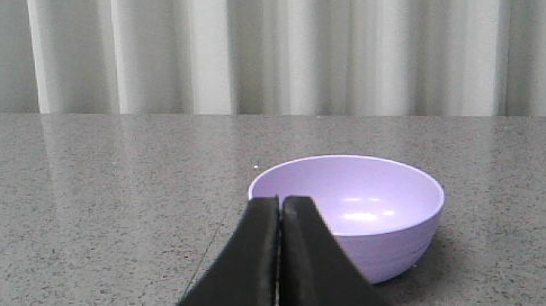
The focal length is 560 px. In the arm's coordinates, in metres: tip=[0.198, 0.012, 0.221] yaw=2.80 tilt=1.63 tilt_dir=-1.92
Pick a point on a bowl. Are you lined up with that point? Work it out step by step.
Bowl: at (356, 213)
Going straight down, the gripper lands: below the picture
Error right in the picture ≈ 0.056 m
Error up in the picture ≈ 0.285 m
Picture right, in the arm's axes = (cos(yaw), sin(yaw)) = (cos(2.80), sin(2.80)) = (-0.942, 0.335)
Picture up, in the arm's axes = (-sin(yaw), cos(yaw)) = (-0.335, -0.942)
Move = error right * picture right + error up * picture up = 0.056 * (-0.942, 0.335) + 0.285 * (-0.335, -0.942) = (-0.148, -0.250) m
New position = tip + move = (0.198, 0.012) + (-0.148, -0.250) = (0.050, -0.238) m
Distance to move = sqrt((-0.148)^2 + (-0.250)^2) = 0.291 m
Lined up (within 0.02 m)? 0.291 >= 0.02, so no
